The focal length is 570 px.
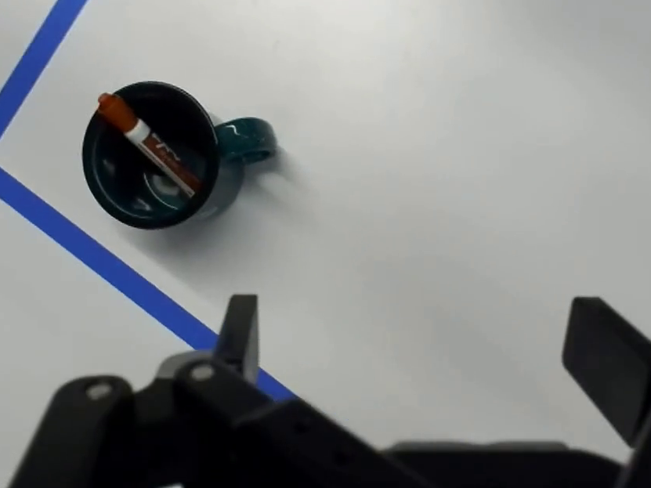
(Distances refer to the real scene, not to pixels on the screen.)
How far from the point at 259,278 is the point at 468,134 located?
21.0cm

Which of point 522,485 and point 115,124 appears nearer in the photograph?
point 522,485

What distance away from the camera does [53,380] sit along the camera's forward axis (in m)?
0.522

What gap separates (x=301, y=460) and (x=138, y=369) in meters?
0.467

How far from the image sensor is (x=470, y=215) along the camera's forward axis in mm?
474

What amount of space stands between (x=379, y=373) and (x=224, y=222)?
185mm

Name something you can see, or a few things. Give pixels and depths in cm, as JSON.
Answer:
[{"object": "sharpie", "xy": [142, 134], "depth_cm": 40.6}, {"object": "dark teal mug", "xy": [121, 183], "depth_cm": 43.9}]

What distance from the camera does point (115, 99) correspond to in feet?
1.272

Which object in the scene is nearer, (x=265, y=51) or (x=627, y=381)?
(x=627, y=381)

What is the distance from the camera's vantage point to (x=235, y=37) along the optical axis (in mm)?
486

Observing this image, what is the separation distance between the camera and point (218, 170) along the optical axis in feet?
1.306

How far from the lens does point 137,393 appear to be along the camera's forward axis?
113mm

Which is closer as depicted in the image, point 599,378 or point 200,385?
point 200,385

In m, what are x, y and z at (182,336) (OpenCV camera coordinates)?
(-0.128, 0.082, 0.505)

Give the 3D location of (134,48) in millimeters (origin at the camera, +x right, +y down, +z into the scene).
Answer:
(-166, -169, 495)

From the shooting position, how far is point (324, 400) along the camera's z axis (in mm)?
497

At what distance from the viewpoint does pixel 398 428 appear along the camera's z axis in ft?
1.612
